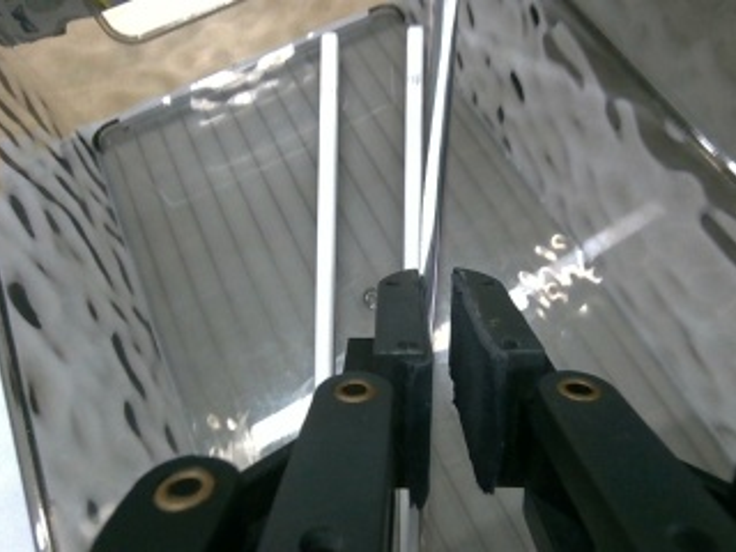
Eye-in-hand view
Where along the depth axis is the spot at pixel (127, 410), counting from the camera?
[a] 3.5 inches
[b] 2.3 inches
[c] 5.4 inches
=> [c]
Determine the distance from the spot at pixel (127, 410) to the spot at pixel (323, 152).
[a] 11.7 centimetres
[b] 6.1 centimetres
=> [a]
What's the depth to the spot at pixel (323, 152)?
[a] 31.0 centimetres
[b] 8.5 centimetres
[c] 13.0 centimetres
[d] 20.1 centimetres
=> [d]
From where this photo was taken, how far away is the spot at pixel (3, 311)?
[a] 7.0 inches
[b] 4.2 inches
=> [b]
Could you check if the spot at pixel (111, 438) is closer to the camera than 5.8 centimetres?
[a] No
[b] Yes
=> [a]
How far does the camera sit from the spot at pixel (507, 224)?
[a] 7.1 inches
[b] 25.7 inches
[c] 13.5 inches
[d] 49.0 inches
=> [a]
